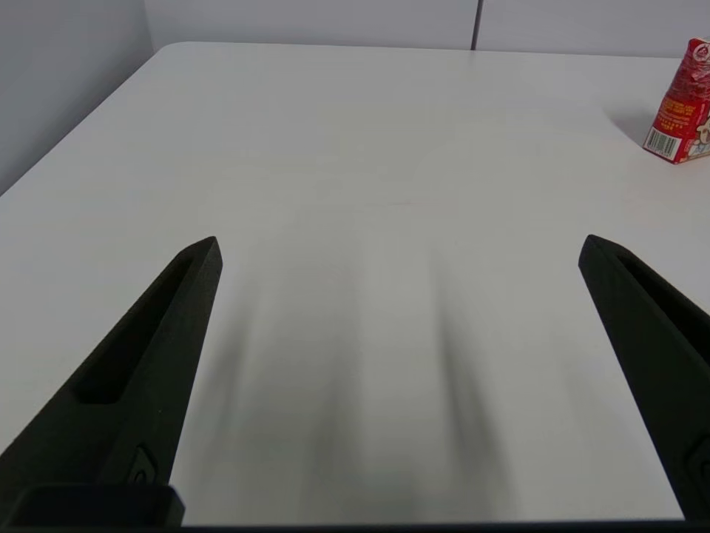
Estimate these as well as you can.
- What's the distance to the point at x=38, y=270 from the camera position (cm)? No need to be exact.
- ~28 centimetres
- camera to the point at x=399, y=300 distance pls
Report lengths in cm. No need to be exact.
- ~26 centimetres
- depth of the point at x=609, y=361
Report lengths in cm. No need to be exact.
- ~22 centimetres
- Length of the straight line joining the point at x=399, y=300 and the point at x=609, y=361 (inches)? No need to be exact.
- ~4 inches
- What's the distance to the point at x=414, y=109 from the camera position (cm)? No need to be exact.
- ~45 centimetres
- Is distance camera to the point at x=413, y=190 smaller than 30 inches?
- yes
